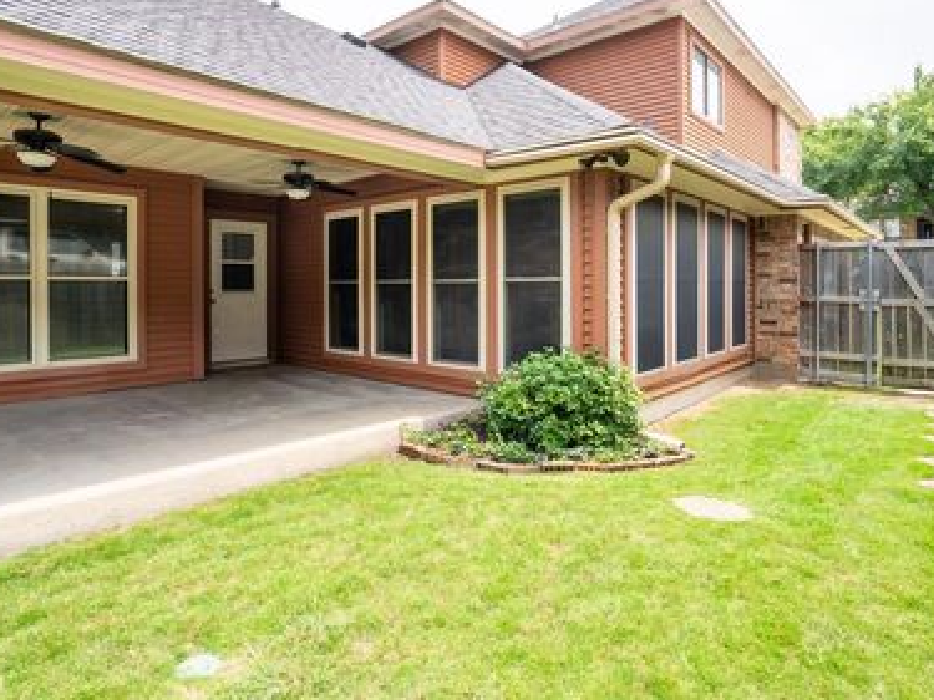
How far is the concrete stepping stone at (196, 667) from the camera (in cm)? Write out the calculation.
Edge pixels: (175, 666), (224, 663)
True span ≈ 18.3 cm
Span in pixels = √((224 - 175)² + (666 - 663)²) = 49 px
Focal length ≈ 610 px
Distance = focal length · true span / span in pixels = 610 · 18.3 / 49 = 227.8 cm
